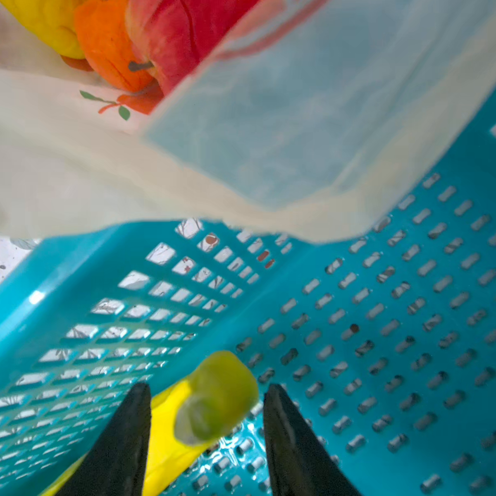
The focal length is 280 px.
In the tool frame, the up-or-down offset from the tool line to the banana at [173, 455] is five centimetres down.
